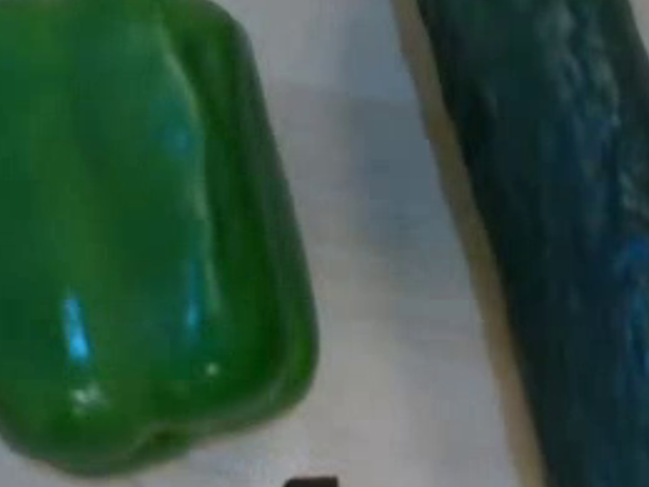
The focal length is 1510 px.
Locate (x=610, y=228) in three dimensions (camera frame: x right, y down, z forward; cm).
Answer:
(4.9, -0.3, 25.6)

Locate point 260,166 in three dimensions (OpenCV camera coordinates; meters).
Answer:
(-0.011, -0.014, 0.272)

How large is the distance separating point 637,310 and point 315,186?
0.084 m

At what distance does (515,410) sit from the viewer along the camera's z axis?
11.69 inches

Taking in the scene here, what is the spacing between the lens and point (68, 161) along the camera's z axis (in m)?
0.257

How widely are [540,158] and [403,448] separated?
2.77 inches

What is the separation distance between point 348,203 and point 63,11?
74 millimetres

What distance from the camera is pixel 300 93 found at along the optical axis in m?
0.316

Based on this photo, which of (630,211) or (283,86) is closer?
(630,211)

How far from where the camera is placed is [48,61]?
0.859 ft

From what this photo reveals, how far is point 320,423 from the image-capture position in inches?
11.92

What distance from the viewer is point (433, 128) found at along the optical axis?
31.0cm

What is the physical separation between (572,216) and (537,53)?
30 mm

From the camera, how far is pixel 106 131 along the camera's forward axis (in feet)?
0.846

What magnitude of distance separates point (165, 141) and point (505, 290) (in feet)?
0.223

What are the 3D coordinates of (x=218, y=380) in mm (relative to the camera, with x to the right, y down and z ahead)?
(-18, 23, 252)

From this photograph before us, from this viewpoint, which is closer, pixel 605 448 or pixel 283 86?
pixel 605 448

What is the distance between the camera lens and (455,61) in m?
0.279

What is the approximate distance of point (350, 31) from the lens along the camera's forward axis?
0.317m

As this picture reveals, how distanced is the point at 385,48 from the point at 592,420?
0.099 m
